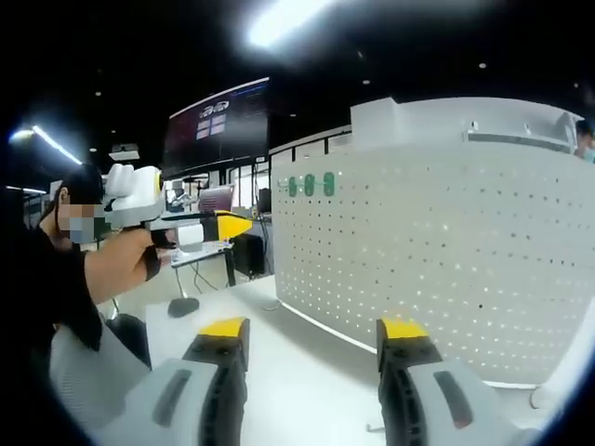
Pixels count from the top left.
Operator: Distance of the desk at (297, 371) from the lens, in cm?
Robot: About 27.6 cm.
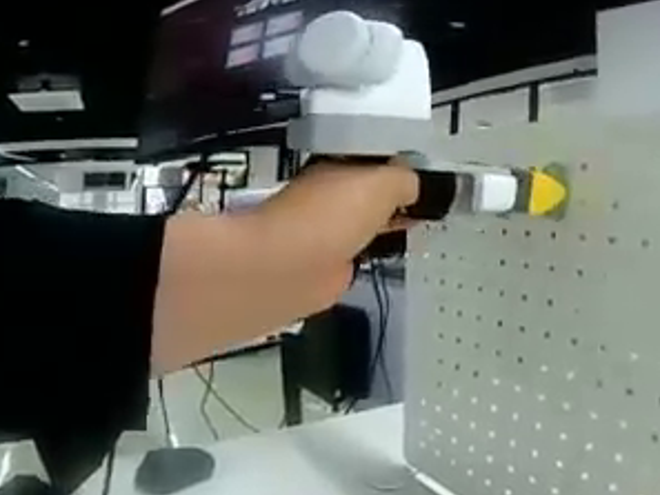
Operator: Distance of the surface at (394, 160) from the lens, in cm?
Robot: About 24.0 cm.
